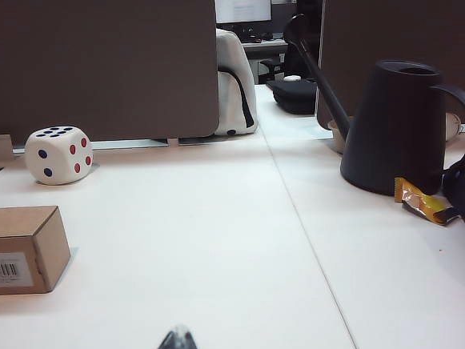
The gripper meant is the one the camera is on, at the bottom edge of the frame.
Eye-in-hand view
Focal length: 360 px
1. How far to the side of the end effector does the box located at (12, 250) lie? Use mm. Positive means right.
-187
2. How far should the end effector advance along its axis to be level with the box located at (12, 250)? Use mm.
202
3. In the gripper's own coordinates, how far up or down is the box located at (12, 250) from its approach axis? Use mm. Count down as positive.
149
